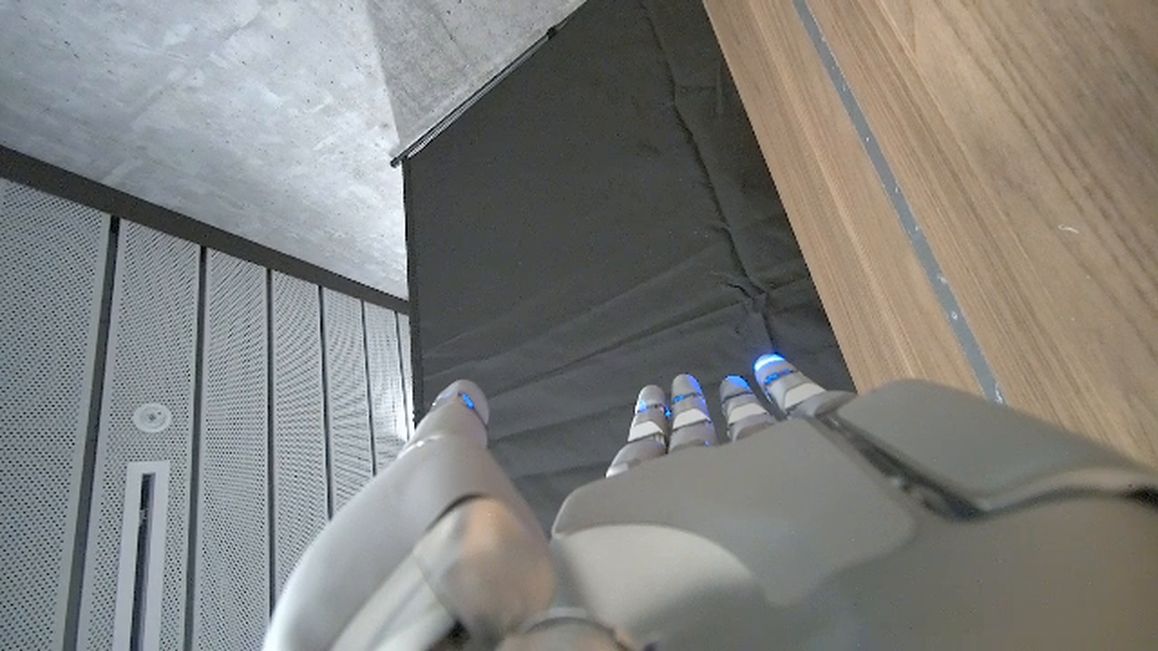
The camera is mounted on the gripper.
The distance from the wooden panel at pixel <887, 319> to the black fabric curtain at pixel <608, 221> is 21 inches.
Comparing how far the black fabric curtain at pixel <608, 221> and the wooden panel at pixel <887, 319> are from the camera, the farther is the black fabric curtain.
